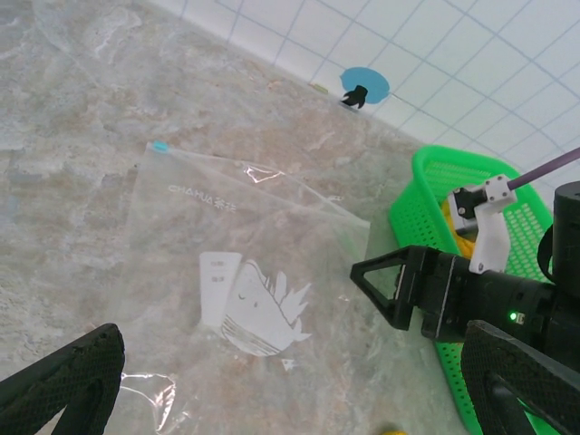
- the basket at (441, 169) lateral displacement from the jaws: Right 20 centimeters.
- the bag at (230, 301) forward offset from fingertips along the gripper's pointing direction: 19 centimeters.
- sideways move to the bag at (230, 301): Left 6 centimeters.
